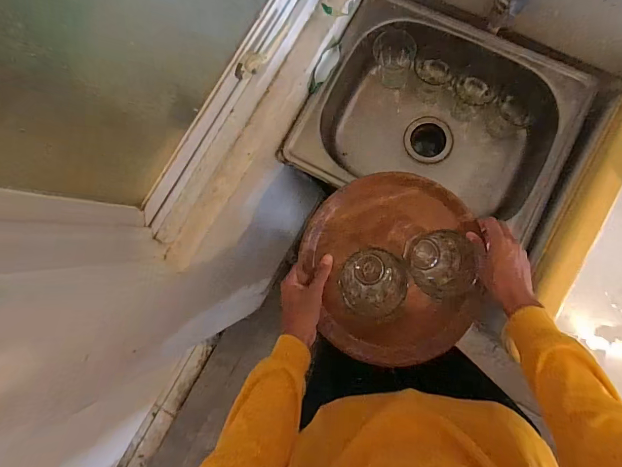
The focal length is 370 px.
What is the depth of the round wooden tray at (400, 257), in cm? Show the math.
Edges: (389, 171), (389, 367)
True size ≈ 30.8 cm
Size in the image = 367 - 171 = 196 px
Distance = focal length × true size / size in the image = 370 × 30.8 / 196 = 58.1 cm
